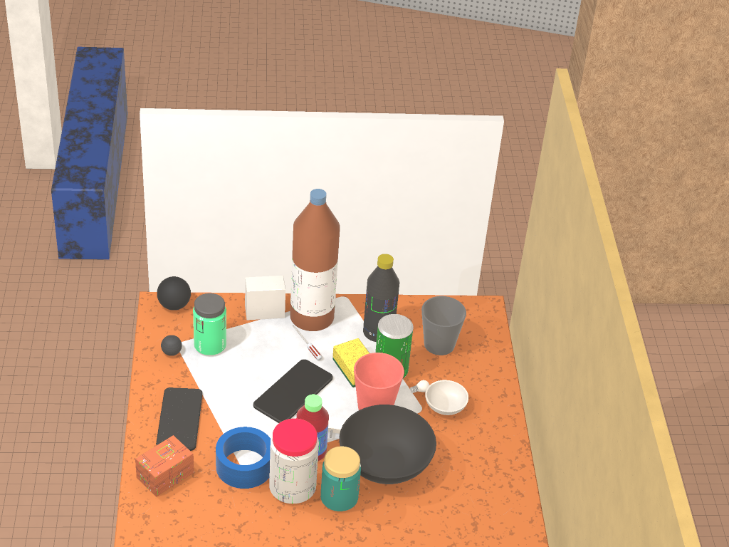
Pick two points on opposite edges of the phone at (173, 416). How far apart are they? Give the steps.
Physical size ≈ 7.2 cm
Opposite edges: (160, 414), (198, 420)
Apparent size = sqrt((198 - 160)^2 + (420 - 414)^2) = 38 px
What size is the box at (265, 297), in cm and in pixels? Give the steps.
Physical size ≈ 8.6 cm
Opposite edges: (265, 276), (265, 318)
Apparent size = 318 - 276 = 42 px
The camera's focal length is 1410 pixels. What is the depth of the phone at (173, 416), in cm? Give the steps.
Distance from the camera = focal length * physical size / apparent size = 1410 * 7.2 / 38 = 267.2 cm
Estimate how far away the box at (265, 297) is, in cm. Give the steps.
Distance from the camera = focal length * physical size / apparent size = 1410 * 8.6 / 42 = 288.7 cm
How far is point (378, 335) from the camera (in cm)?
262.9
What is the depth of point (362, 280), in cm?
324.4
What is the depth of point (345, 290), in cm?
326.3
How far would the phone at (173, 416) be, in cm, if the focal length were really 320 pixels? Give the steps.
Distance from the camera = focal length * physical size / apparent size = 320 * 7.2 / 38 = 60.6 cm
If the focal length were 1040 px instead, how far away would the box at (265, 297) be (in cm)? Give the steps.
Distance from the camera = focal length * physical size / apparent size = 1040 * 8.6 / 42 = 213.0 cm
